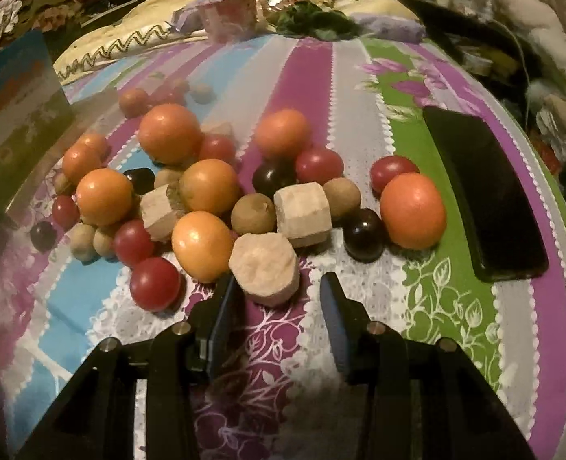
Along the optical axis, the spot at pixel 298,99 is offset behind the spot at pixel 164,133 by 8.4 centimetres.
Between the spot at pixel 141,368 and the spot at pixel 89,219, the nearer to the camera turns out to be the spot at pixel 141,368.
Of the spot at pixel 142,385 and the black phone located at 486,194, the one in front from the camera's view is the spot at pixel 142,385.
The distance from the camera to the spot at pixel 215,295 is 9.8 centimetres.
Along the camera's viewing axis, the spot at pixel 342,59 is 27.0 centimetres out.
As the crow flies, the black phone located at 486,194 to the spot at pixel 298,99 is 18.5 centimetres.
